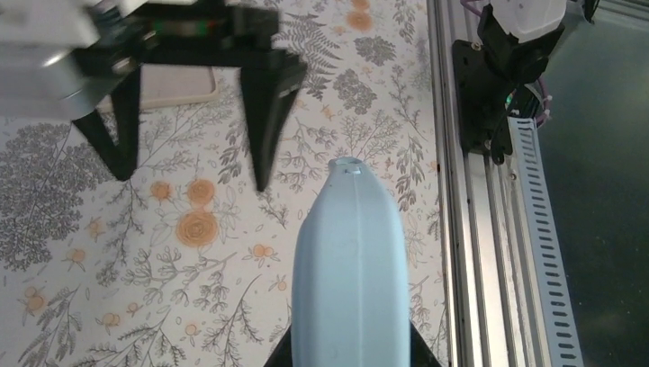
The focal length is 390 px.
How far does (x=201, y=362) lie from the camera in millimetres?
343

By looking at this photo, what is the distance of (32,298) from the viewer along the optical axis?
34.3cm

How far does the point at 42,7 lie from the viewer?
0.131 metres

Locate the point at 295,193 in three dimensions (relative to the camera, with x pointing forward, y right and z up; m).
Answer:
(0.432, -0.031, -0.011)

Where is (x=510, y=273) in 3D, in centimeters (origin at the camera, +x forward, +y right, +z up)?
(43.3, 21.3, -10.2)

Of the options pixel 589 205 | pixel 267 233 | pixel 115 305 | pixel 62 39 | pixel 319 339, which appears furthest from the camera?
pixel 589 205

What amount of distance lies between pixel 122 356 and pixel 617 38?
0.892m

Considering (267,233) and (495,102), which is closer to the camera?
(267,233)

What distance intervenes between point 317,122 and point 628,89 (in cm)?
54.4

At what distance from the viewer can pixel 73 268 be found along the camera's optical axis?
35.9cm

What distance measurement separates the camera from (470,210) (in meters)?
0.467

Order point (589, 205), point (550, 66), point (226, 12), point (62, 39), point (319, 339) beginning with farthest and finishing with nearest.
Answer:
point (550, 66) > point (589, 205) > point (226, 12) > point (62, 39) > point (319, 339)

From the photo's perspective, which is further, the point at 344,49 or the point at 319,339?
the point at 344,49

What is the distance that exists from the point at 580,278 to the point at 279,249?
0.353 metres

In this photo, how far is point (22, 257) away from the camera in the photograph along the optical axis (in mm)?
355

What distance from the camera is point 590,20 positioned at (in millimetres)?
693

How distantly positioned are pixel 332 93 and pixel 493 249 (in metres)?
0.276

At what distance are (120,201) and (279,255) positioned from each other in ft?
0.544

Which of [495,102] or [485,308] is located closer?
[485,308]

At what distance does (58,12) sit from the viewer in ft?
0.420

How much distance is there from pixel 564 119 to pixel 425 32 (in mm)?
247

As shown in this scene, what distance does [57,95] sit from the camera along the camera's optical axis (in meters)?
0.136

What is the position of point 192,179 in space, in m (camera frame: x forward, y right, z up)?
(0.418, -0.139, 0.004)
